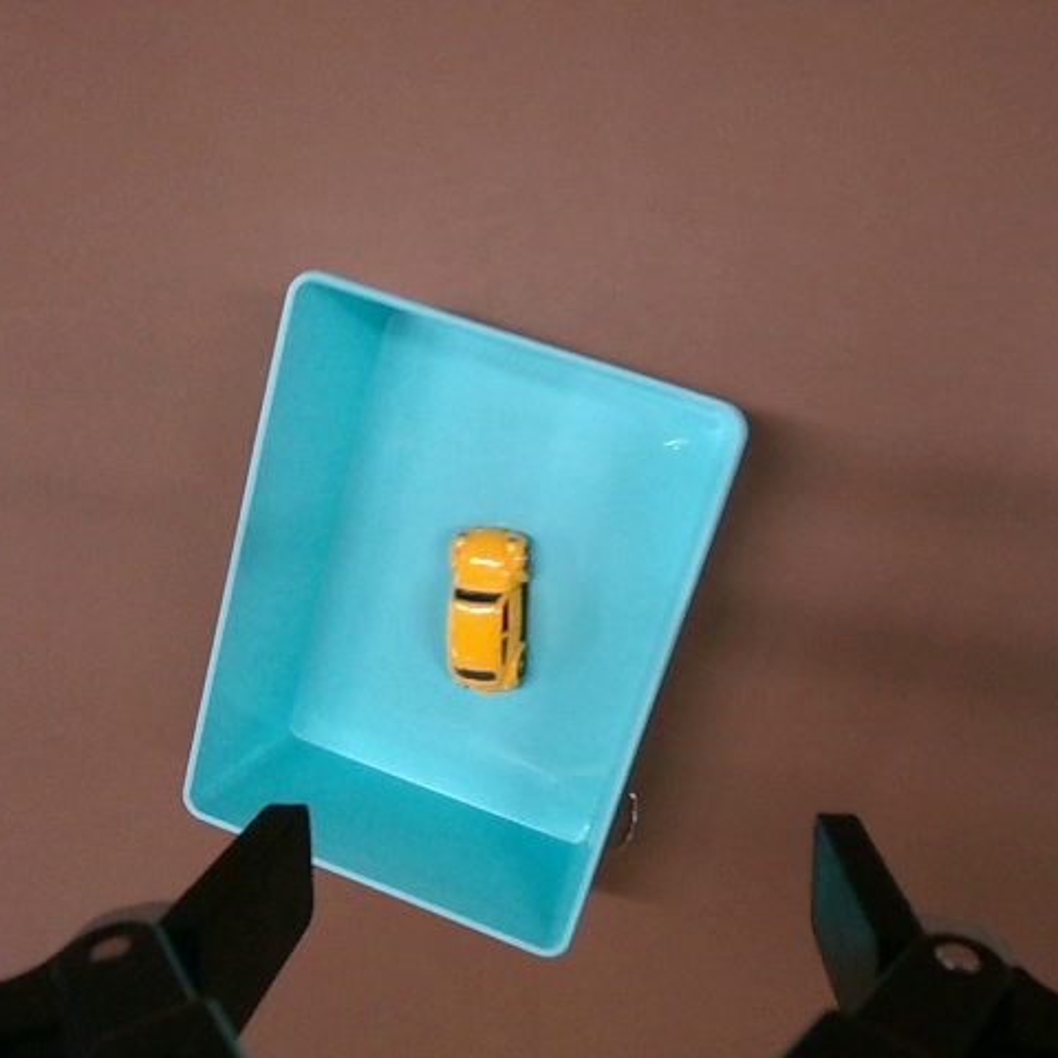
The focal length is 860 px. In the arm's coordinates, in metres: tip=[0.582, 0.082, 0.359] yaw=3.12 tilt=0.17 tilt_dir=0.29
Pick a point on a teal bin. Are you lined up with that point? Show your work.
Teal bin: pixel (417, 424)
Going straight down, the gripper lands at: (687, 581)
Offset right in the image ≈ -0.174 m
Offset up in the image ≈ 0.083 m
Image right, in the arm's axes = (cos(yaw), sin(yaw)) = (cos(3.12), sin(3.12)) = (-1.000, 0.022)
Image up, in the arm's axes = (-sin(yaw), cos(yaw)) = (-0.022, -1.000)
Move = offset right · image right + offset up · image up = -0.174 · (-1.000, 0.022) + 0.083 · (-0.022, -1.000) = (0.172, -0.087) m
Goal = tip + move = (0.582, 0.082) + (0.172, -0.087) = (0.754, -0.005) m
Distance to move = √(0.172² + (-0.087)²) = 0.193 m
Lined up (within 0.02 m)? 0.193 ≥ 0.02, so no
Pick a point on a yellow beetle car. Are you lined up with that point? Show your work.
Yellow beetle car: pixel (486, 556)
Going straight down, the gripper lands at: (687, 581)
Offset right in the image ≈ -0.124 m
Offset up in the image ≈ 0.004 m
Image right, in the arm's axes = (cos(yaw), sin(yaw)) = (cos(3.12), sin(3.12)) = (-1.000, 0.022)
Image up, in the arm's axes = (-sin(yaw), cos(yaw)) = (-0.022, -1.000)
Move = offset right · image right + offset up · image up = -0.124 · (-1.000, 0.022) + 0.004 · (-0.022, -1.000) = (0.124, -0.007) m
Goal = tip + move = (0.582, 0.082) + (0.124, -0.007) = (0.706, 0.075) m
Distance to move = √(0.124² + (-0.007)²) = 0.124 m
Lined up (within 0.02 m)? 0.124 ≥ 0.02, so no
